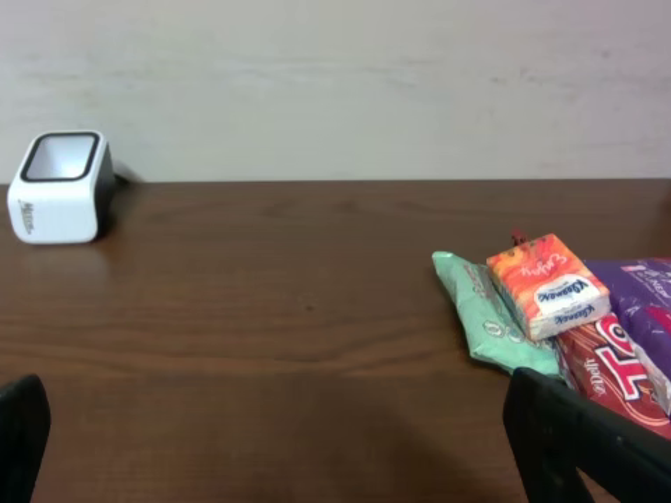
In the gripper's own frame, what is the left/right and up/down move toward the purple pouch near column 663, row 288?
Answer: 0.274 metres right, then 0.084 metres down.
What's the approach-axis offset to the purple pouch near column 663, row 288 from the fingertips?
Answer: 0.205 metres.
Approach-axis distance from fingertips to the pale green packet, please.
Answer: 0.186 metres.
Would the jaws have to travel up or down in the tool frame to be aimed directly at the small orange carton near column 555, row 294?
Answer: Down.
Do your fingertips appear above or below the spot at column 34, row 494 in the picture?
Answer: Above.
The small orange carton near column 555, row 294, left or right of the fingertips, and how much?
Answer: 0.193 metres right.
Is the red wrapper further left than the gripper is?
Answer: No.
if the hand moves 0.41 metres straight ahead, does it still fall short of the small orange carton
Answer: No.
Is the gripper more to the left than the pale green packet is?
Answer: Yes.
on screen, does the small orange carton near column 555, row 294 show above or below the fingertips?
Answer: Above.
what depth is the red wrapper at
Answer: 0.279 metres.
